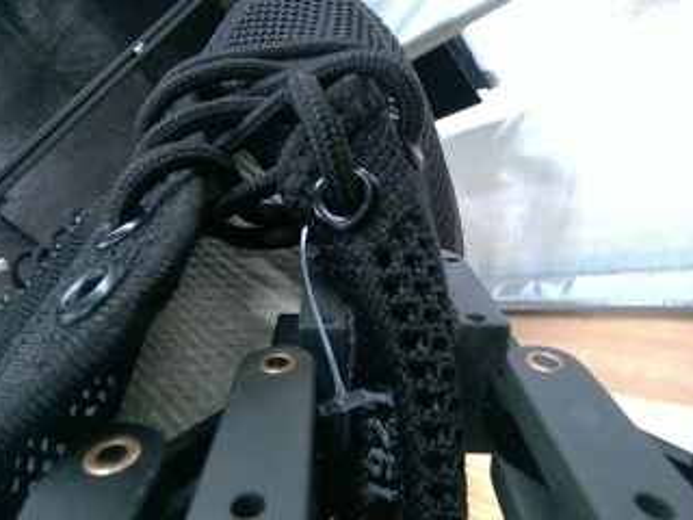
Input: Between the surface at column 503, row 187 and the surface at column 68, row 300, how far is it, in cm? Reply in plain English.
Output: Approximately 40.4 cm.
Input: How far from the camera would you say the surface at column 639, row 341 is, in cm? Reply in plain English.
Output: It's roughly 25.5 cm from the lens.
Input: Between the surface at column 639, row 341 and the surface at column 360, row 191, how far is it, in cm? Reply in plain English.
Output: The distance is about 24.3 cm.
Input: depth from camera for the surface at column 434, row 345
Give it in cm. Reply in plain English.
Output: That's 7.4 cm.
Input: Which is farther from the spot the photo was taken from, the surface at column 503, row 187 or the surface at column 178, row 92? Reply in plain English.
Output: The surface at column 503, row 187 sits farther back.
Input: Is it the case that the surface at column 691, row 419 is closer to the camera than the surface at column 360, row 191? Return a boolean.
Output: False
